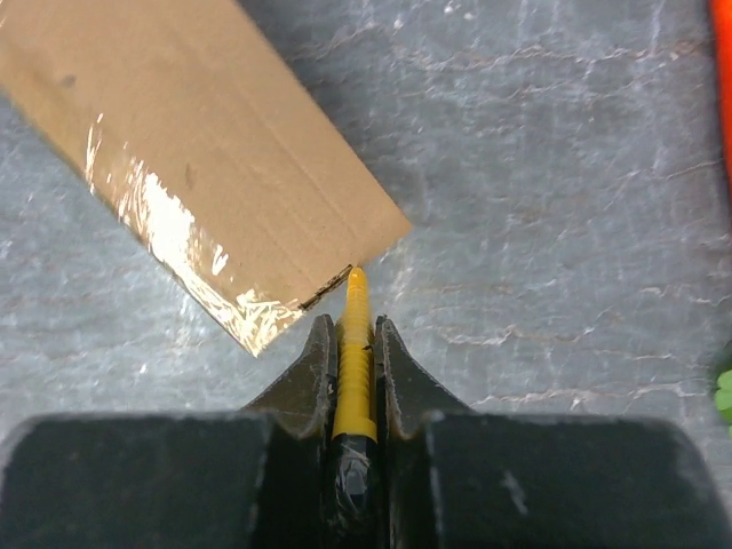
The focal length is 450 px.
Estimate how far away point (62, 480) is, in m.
0.032
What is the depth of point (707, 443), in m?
0.278
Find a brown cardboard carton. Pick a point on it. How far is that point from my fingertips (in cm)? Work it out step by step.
Where the fingertips would meet: pixel (357, 330), depth ≈ 14.9 cm
Brown cardboard carton: pixel (166, 97), depth ≈ 16.8 cm
Forward = object depth - fingertip depth = 16.8 - 14.9 = 1.9 cm
Right of the fingertips ≈ -7.3 cm
Down from the fingertips ≈ -8.6 cm
Straight-line distance = √(forward² + right² + down²) = √(1.9² + (-7.3)² + (-8.6)²) = 11.4 cm
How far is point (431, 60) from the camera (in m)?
0.222
